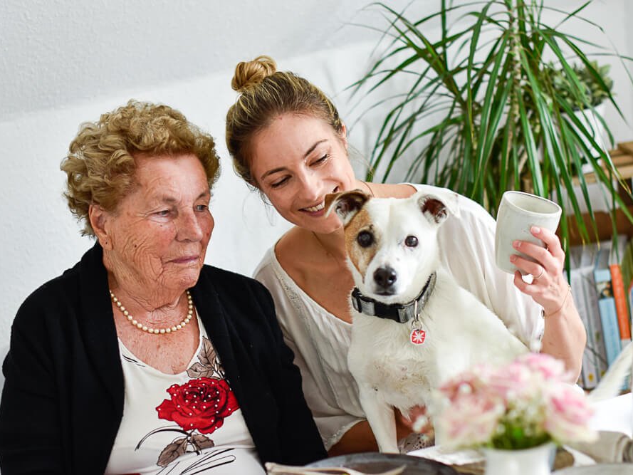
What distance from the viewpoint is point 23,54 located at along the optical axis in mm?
1675

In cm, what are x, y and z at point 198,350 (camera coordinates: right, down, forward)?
(-26, 24, 138)

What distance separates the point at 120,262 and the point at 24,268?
71 centimetres

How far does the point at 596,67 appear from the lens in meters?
2.28

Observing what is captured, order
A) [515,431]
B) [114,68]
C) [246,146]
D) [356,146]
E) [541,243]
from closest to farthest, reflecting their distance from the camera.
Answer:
[515,431]
[541,243]
[246,146]
[114,68]
[356,146]

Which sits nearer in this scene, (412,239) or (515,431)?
(515,431)

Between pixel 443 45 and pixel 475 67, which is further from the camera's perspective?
pixel 475 67

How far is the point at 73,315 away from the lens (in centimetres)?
130

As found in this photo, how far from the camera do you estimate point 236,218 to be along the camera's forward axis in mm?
2363

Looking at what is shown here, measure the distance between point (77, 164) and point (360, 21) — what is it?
1.39 meters

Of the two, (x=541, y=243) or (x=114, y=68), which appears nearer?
(x=541, y=243)

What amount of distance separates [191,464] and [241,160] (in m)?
0.71

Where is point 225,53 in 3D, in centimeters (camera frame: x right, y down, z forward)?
(-31, -63, 217)

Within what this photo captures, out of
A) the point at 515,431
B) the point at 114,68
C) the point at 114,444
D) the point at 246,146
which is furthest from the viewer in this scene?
the point at 114,68

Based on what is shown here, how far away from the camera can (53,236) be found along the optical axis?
1970 millimetres

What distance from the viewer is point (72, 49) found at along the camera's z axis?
1758mm

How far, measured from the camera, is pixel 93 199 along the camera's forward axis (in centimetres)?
134

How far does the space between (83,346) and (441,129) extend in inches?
55.8

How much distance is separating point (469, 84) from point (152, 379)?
4.18ft

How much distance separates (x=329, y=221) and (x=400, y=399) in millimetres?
430

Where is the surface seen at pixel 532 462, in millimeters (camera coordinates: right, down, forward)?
(223, 232, 657)

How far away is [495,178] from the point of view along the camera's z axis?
7.54 feet

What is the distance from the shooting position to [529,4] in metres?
2.62
